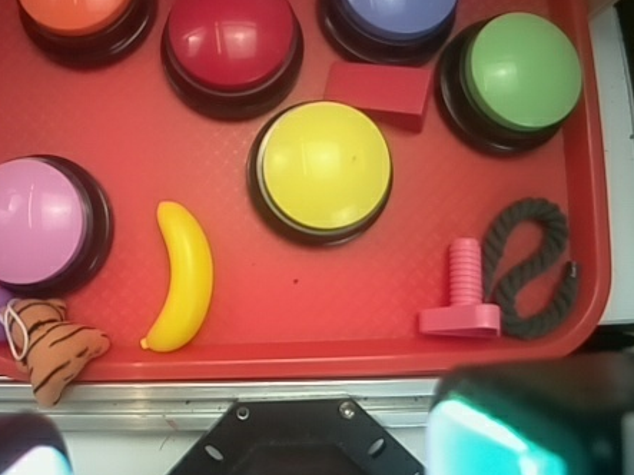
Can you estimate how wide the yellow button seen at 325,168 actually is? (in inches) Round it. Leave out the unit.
3
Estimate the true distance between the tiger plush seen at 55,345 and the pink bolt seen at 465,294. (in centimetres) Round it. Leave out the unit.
24
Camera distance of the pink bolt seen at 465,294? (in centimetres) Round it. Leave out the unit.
28
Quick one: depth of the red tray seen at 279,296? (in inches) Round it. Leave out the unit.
11
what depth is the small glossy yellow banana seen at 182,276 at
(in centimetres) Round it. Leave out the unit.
27
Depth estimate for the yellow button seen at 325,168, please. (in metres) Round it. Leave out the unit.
0.26
